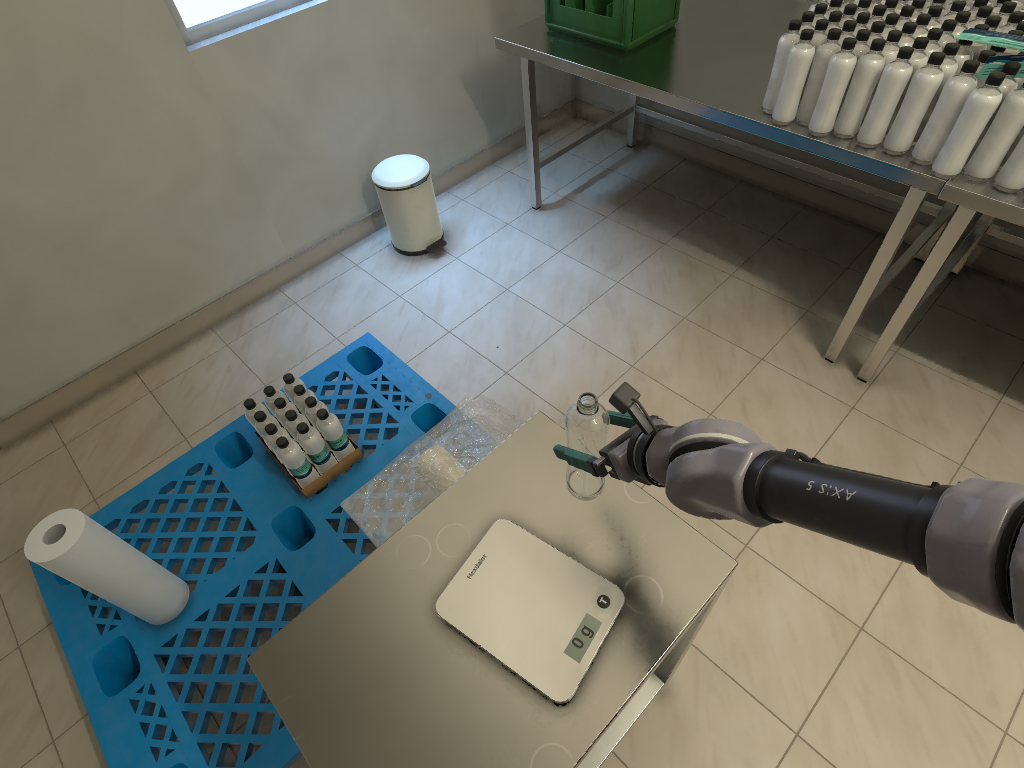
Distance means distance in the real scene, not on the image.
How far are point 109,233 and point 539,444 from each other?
6.179ft

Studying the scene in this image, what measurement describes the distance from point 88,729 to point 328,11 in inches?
94.48

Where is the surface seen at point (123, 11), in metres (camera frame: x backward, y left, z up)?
(-1.695, 1.165, 1.117)

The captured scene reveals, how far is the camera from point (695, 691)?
140.9cm

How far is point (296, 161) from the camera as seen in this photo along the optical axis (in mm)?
2307

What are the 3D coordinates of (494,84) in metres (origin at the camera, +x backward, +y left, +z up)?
(-2.799, 0.087, 1.483)

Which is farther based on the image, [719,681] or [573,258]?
[573,258]

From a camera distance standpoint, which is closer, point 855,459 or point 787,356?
point 855,459

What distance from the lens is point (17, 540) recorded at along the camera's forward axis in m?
1.846

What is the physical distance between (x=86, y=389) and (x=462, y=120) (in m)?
2.015

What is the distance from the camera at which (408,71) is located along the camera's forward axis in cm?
244.2

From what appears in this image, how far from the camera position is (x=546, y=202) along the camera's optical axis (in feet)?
9.158

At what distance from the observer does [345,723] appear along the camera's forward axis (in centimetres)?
72.0

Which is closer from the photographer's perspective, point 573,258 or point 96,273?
point 96,273

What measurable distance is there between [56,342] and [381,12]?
174.5cm

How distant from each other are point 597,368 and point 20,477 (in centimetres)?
210.0

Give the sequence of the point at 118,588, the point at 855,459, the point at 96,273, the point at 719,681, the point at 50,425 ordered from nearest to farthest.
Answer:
the point at 118,588 → the point at 719,681 → the point at 855,459 → the point at 96,273 → the point at 50,425

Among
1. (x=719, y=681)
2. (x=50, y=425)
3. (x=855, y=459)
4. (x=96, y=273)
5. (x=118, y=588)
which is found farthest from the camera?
(x=50, y=425)

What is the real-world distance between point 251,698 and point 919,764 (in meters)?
1.621

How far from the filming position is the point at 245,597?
1.496m

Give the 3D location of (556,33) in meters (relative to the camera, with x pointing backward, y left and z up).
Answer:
(-2.126, -0.167, 1.318)

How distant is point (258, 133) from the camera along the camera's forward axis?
7.043 ft

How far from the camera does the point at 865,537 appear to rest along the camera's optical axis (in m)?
0.396
